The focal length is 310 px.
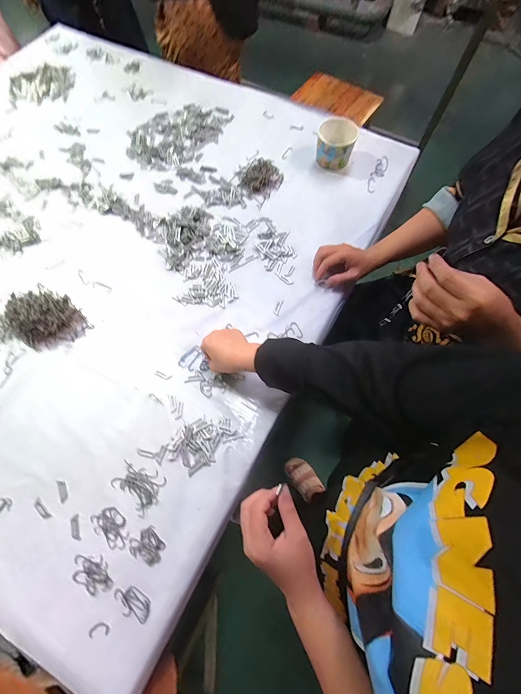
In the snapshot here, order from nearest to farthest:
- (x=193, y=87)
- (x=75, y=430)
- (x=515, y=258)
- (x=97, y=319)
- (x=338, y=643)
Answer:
(x=338, y=643) → (x=515, y=258) → (x=75, y=430) → (x=97, y=319) → (x=193, y=87)

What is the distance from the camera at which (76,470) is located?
50.5cm

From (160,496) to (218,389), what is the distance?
0.194 meters

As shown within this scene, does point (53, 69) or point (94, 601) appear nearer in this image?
point (94, 601)

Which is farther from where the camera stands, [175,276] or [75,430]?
[175,276]

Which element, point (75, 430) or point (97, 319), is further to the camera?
point (97, 319)

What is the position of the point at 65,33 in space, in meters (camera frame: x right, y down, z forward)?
(-0.635, -1.022, 0.994)

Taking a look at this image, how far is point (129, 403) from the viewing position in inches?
21.47

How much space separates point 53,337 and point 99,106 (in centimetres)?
71.8

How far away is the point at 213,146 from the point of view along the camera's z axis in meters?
0.788

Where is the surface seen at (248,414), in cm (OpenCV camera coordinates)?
(-2.1, 11.8, 53.6)

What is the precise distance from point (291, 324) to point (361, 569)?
15.70 inches

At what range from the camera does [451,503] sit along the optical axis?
0.222 meters

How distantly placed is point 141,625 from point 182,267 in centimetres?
59.9

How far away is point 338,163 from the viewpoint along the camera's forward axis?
0.729 meters

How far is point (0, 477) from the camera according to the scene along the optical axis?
501 millimetres

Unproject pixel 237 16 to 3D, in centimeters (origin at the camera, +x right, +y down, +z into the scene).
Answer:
(-7.5, -105.3, 97.3)

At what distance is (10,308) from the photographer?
565 millimetres

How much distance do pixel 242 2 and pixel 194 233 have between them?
0.883 metres

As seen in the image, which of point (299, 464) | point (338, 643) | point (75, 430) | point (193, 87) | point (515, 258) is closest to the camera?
point (338, 643)

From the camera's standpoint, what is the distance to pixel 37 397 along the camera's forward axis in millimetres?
549

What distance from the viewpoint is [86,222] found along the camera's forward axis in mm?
695

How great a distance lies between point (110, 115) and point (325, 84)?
80.2 centimetres
